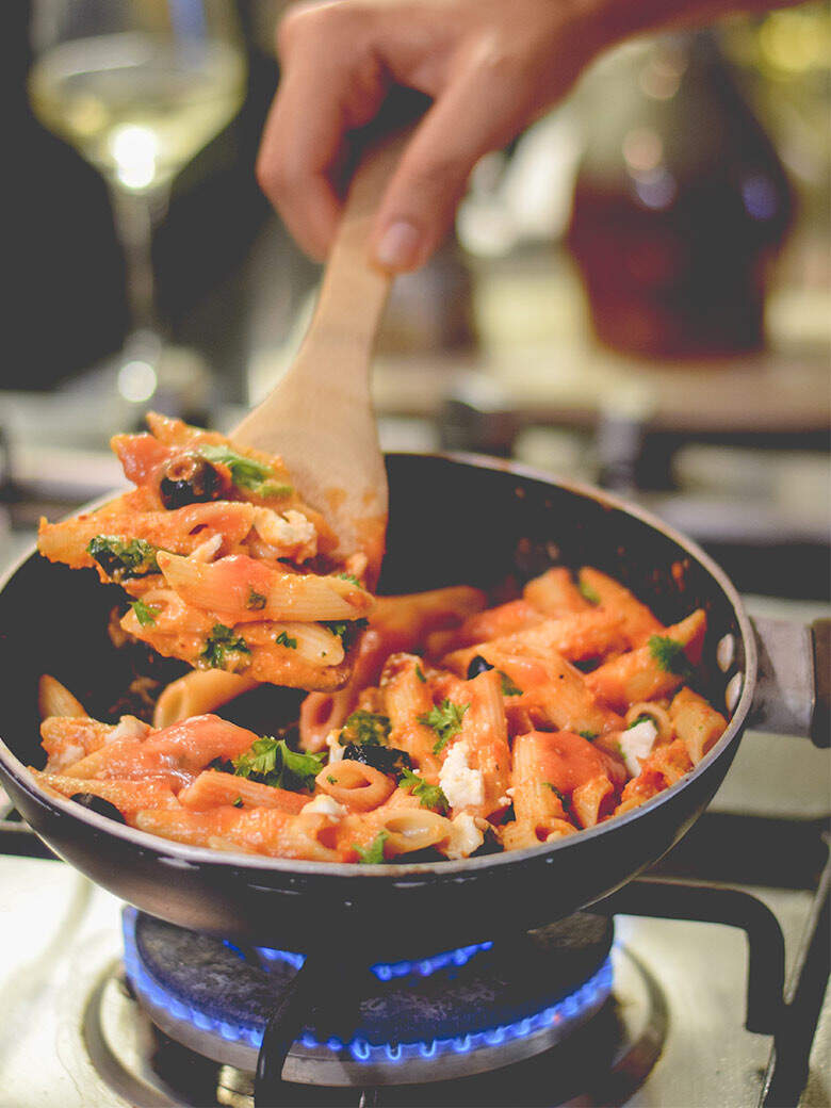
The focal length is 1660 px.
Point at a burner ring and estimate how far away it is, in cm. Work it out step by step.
Pixel: (384, 1019)
Opposite edges: (137, 995), (597, 1008)
Apparent size = sqrt((597 - 137)^2 + (1008 - 995)^2) = 460 px
Physical size: about 12.7 cm
Depth = focal length * physical size / apparent size = 1660 * 12.7 / 460 = 45.8 cm
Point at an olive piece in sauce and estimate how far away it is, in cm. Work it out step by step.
Pixel: (377, 756)
Opposite edges: (343, 750), (411, 764)
Apparent size = sqrt((411 - 343)^2 + (764 - 750)^2) = 69 px
Physical size: about 2.0 cm
Depth = focal length * physical size / apparent size = 1660 * 2.0 / 69 = 48.1 cm
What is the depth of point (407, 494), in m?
0.59
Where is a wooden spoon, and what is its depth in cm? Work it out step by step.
Pixel: (337, 379)
Opposite edges: (337, 555), (367, 149)
Apparent size = sqrt((367 - 337)^2 + (555 - 149)^2) = 407 px
Physical size: about 13.4 cm
Depth = focal length * physical size / apparent size = 1660 * 13.4 / 407 = 54.7 cm
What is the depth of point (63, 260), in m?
1.02
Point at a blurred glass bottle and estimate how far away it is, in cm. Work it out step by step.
Pixel: (675, 202)
Opposite edges: (665, 38), (685, 356)
Apparent size = sqrt((685 - 665)^2 + (356 - 38)^2) = 319 px
Physical size: about 17.2 cm
Depth = focal length * physical size / apparent size = 1660 * 17.2 / 319 = 89.5 cm
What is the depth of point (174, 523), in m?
0.49
